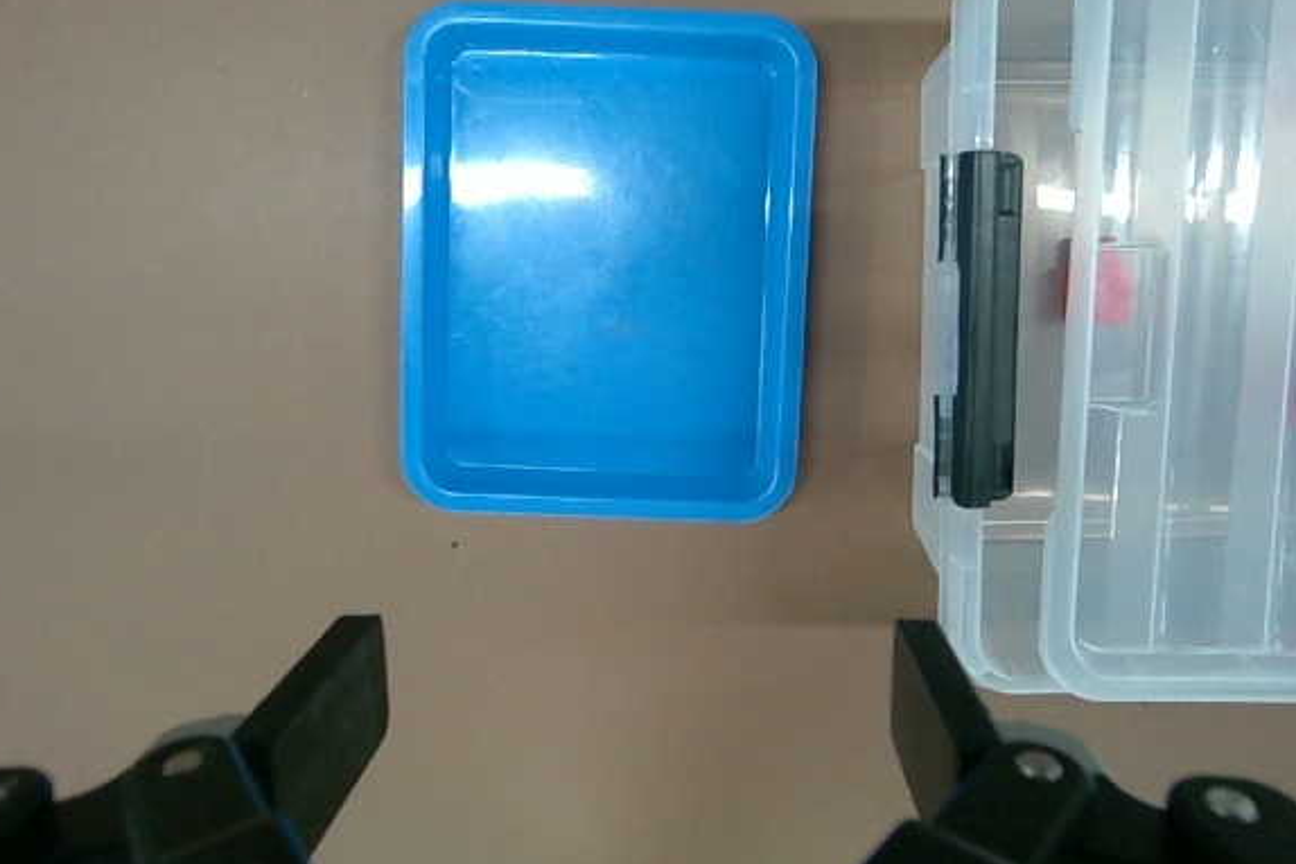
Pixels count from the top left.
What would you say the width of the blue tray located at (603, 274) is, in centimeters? Close to 26 cm.
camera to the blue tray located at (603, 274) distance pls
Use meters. That's 0.60 m.
